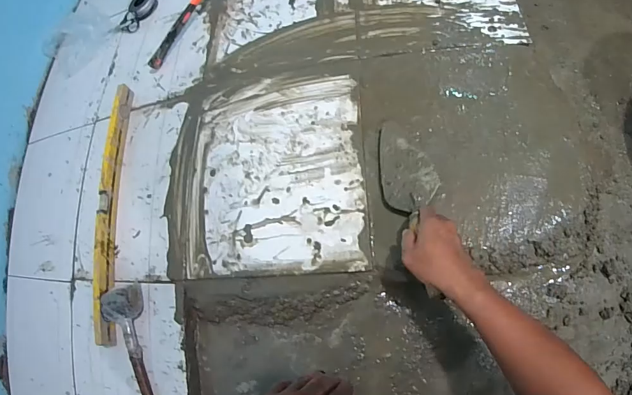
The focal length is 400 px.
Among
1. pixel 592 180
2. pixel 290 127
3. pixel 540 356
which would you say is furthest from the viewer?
pixel 290 127

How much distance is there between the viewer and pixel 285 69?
30.66 inches

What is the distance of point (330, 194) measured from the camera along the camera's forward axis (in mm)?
672

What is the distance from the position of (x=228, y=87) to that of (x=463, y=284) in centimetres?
62.5

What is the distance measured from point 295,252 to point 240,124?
281 millimetres

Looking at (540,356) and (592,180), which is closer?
(540,356)

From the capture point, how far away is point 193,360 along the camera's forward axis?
679mm

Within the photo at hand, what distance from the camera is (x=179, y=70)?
872 mm

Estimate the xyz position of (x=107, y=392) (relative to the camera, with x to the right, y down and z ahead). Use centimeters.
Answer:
(-46.9, 41.0, 68.4)

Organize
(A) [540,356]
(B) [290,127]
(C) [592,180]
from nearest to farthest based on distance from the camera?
(A) [540,356], (C) [592,180], (B) [290,127]

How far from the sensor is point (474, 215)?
1.958 ft

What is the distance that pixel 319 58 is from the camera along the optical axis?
2.501 feet

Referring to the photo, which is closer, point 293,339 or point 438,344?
point 438,344

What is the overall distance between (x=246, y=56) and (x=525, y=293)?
72.3cm

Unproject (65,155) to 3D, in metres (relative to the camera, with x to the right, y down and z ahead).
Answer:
(-0.701, -0.101, 0.925)

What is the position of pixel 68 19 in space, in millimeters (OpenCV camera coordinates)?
(-953, -612, 1136)

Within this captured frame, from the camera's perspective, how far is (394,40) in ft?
2.404

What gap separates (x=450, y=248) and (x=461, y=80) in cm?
35.9

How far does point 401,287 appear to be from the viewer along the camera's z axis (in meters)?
0.620

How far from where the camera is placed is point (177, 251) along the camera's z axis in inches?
28.64

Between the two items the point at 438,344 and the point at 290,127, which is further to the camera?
the point at 290,127

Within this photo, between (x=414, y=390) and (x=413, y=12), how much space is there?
725mm

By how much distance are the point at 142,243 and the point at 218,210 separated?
0.197m
